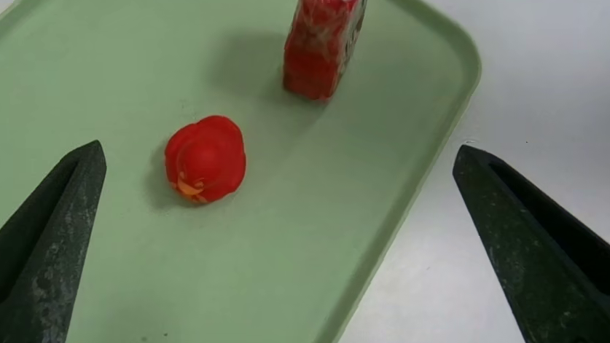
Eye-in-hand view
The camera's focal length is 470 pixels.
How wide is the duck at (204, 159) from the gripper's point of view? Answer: 4.5 cm
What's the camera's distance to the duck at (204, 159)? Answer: 24.1 cm
